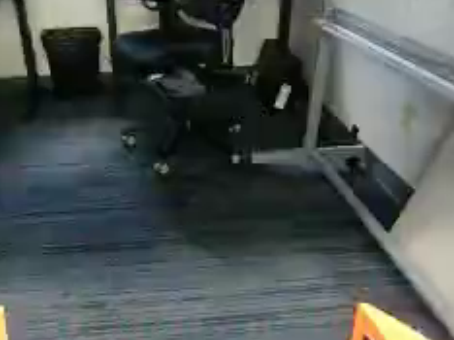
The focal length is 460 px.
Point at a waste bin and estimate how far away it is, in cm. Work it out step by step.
Location: (70, 49)
Opposite edges: (49, 62), (97, 62)
Size in pixels = 97 - 49 = 48 px
Real size ~ 31.0 cm
Distance = focal length * real size / size in pixels = 460 * 31.0 / 48 = 297.1 cm
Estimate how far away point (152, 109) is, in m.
2.835
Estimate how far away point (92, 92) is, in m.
3.133
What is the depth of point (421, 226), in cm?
149.0
